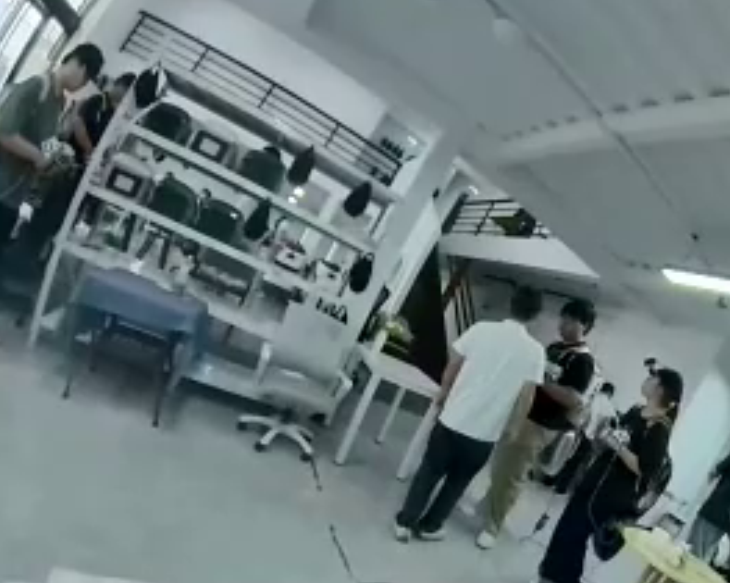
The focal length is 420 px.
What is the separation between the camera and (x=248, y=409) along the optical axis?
3.171 meters

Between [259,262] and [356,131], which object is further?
[356,131]

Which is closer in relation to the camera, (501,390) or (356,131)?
(501,390)

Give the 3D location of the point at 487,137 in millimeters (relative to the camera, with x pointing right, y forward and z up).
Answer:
(965, 3750, 1388)

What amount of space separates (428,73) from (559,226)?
6.090ft

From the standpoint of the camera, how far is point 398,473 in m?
2.982

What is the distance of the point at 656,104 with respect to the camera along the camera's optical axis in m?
2.046

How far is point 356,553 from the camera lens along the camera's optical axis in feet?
6.069

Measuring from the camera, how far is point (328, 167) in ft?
10.742

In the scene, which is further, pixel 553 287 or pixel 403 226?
pixel 553 287

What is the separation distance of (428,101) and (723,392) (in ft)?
13.323

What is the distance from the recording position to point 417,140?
972.0 cm

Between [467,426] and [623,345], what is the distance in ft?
10.788

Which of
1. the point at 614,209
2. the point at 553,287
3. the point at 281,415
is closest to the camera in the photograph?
the point at 281,415

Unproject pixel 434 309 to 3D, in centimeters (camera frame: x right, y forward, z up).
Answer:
(103.4, 666.4, -25.7)

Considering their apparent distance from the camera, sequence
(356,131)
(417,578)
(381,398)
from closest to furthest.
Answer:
(417,578)
(381,398)
(356,131)

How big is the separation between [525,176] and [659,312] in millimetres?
2128

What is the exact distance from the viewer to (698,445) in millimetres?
3258

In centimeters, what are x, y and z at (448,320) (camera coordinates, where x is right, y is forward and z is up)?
(123.2, 655.3, -41.8)

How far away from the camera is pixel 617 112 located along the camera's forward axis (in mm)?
2344

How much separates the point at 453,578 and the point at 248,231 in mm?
2411

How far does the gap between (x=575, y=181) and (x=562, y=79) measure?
1579mm

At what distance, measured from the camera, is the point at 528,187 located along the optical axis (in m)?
3.940
